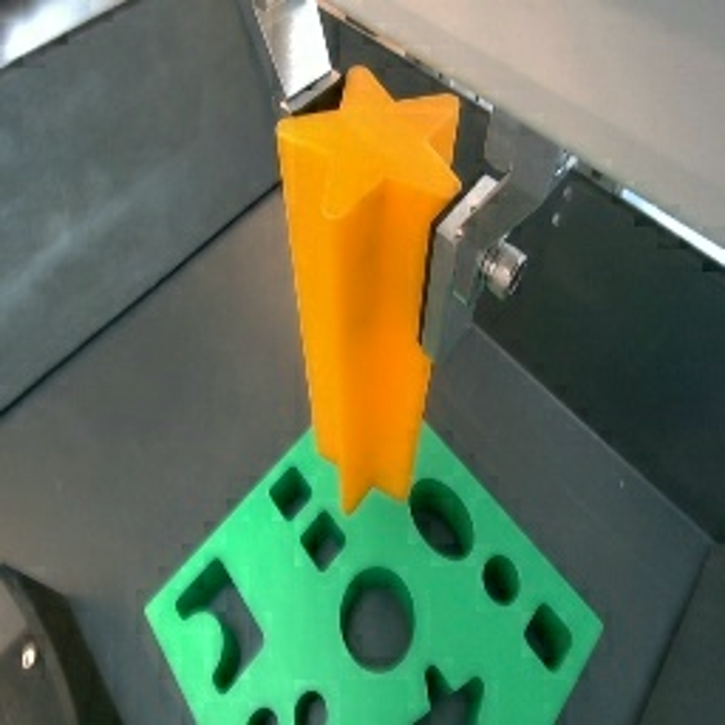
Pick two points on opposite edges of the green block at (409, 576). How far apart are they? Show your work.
Real span ≈ 27.1 cm
Opposite edges: (174, 576), (559, 576)
Span in the image = 559 − 174 = 385 px
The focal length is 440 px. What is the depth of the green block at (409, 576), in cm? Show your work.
Distance = focal length × real span / span in the image = 440 × 27.1 / 385 = 31.0 cm
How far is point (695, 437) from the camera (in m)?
0.333
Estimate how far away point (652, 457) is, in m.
0.369
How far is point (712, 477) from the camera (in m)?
0.338
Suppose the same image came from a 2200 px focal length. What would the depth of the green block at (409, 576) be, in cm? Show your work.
Distance = focal length × real span / span in the image = 2200 × 27.1 / 385 = 154.9 cm
